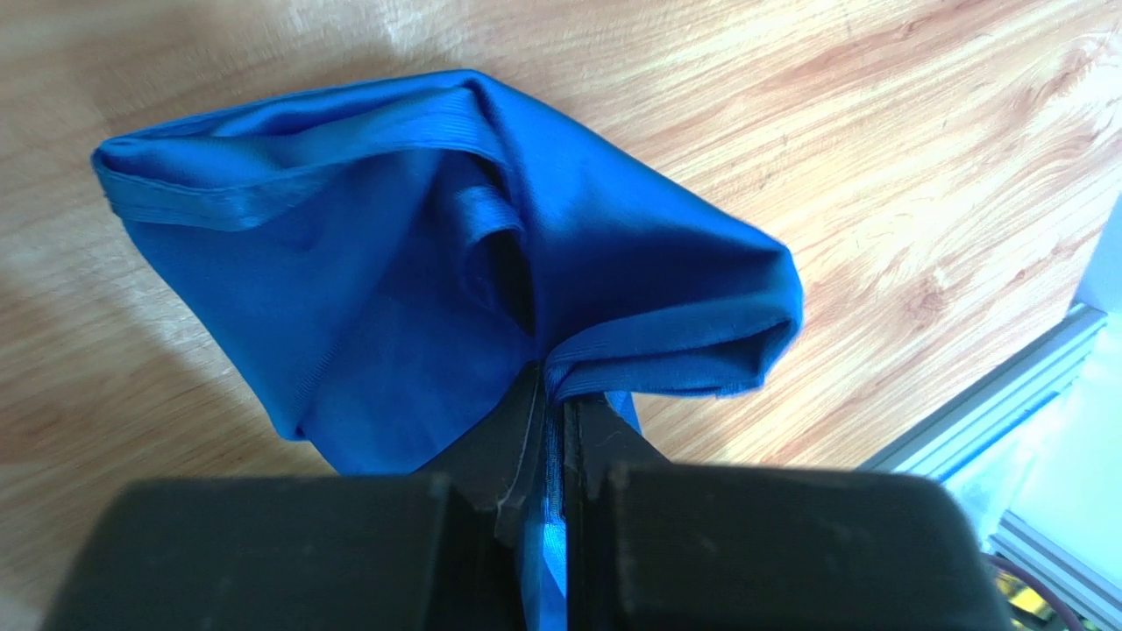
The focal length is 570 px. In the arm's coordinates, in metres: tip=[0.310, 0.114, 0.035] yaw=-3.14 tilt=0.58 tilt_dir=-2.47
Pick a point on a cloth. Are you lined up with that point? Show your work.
Cloth: pixel (407, 237)
Spot straight below the gripper: (519, 340)
Error right in the image: about -0.029 m
Error up in the image: about 0.042 m
Image right, in the arm's axes = (cos(yaw), sin(yaw)) = (cos(-3.14), sin(-3.14)) = (-1.000, -0.002)
Image up, in the arm's axes = (-sin(yaw), cos(yaw)) = (0.002, -1.000)
Move = error right * image right + error up * image up = -0.029 * (-1.000, -0.002) + 0.042 * (0.002, -1.000) = (0.029, -0.042) m
New position = tip + move = (0.310, 0.114) + (0.029, -0.042) = (0.339, 0.072) m
Distance to move = sqrt(0.029^2 + (-0.042)^2) = 0.051 m
Lined up (within 0.02 m)? 0.051 >= 0.02, so no
